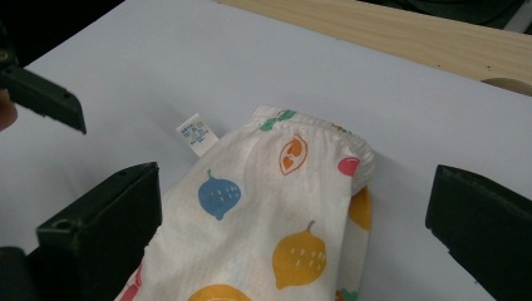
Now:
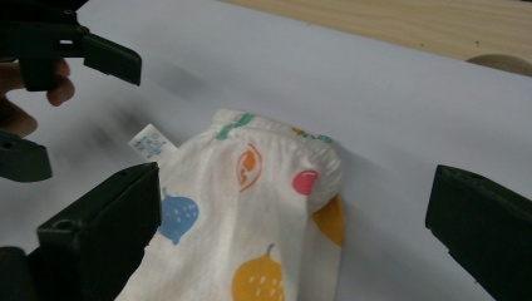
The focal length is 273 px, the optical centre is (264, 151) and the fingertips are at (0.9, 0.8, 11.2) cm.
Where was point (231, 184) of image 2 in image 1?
[273, 170]
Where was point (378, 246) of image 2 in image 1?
[401, 233]
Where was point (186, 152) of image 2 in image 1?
[231, 140]
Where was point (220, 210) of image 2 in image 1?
[261, 192]
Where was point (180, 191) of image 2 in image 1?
[223, 174]
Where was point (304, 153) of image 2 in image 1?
[346, 144]
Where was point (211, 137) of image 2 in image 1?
[255, 128]
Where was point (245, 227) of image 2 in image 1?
[289, 205]
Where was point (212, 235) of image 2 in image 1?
[253, 214]
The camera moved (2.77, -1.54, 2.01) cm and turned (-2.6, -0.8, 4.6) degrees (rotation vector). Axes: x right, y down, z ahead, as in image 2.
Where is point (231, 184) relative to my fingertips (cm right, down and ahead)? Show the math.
In image 1: (273, 170)
Lens distortion: small
Corrected for the turn = (273, 170) rotated by (2.6, 0.8, -4.6) degrees = (278, 157)
Parallax in x = 278 − 231 = 47 px
Pixels from centre = 278 − 264 = 14 px
Depth = (focal length × move right − pixels from centre × move ahead) ÷ parallax = (273 × 2.77 − 14 × 2.01) ÷ 47 = (756.21 − 28.14) ÷ 47 = 728.07 ÷ 47 = 15.5 cm
Right of the camera = (x − centre x) × depth ÷ focal length = (231 − 264) × 15.5 ÷ 273 = -1.9 cm
Down from the camera = (y − centre y) × depth ÷ focal length = (184 − 151) × 15.5 ÷ 273 = 1.9 cm
From the fingertips = (right, down, depth) − fingertips = (-1.9, 1.9, 15.5) − (0.9, 0.8, 11.2) = (-2.8, 1.1, 4.3) cm
If I closed now, would that point be between the fingertips? no
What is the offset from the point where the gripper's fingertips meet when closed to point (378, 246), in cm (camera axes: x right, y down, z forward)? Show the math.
In image 1: (401, 233)
Lens distortion: small
Corrected for the turn = (401, 233) rotated by (2.6, 0.8, -4.6) degrees = (410, 209)
Parallax in y = 209 − 246 = -37 px
Pixels from centre = 209 − 151 = 58 px
Depth = (focal length × move down − pixels from centre × move ahead) ÷ parallax = (273 × (-1.54) − 58 × 2.01) ÷ (-37) = (-420.42 − 116.58) ÷ (-37) = -537 ÷ (-37) = 14.5 cm
Right of the camera = (x − centre x) × depth ÷ focal length = (378 − 264) × 14.5 ÷ 273 = 6.1 cm
Down from the camera = (y − centre y) × depth ÷ focal length = (246 − 151) × 14.5 ÷ 273 = 5.0 cm
From the fingertips = (right, down, depth) − fingertips = (6.1, 5.0, 14.5) − (0.9, 0.8, 11.2) = (5.2, 4.2, 3.3) cm
If I closed now, would that point be between the fingertips? no
